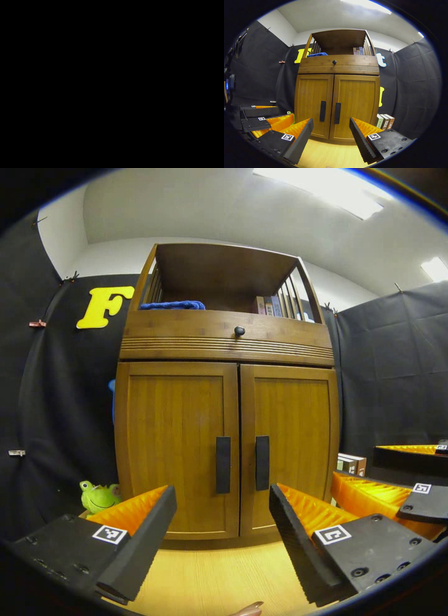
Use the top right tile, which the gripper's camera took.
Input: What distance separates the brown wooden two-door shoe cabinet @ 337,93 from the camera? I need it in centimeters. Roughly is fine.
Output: The brown wooden two-door shoe cabinet @ 337,93 sits about 42 centimeters away.
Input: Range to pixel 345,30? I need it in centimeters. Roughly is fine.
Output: Looks like 59 centimeters.
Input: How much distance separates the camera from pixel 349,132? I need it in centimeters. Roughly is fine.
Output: Approximately 36 centimeters.
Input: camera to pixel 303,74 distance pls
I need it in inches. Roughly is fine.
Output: Roughly 19 inches from the viewpoint.
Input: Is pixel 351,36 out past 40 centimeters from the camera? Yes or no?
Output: yes
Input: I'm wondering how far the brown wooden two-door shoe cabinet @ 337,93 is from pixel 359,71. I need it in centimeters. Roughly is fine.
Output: 19 centimeters or so.
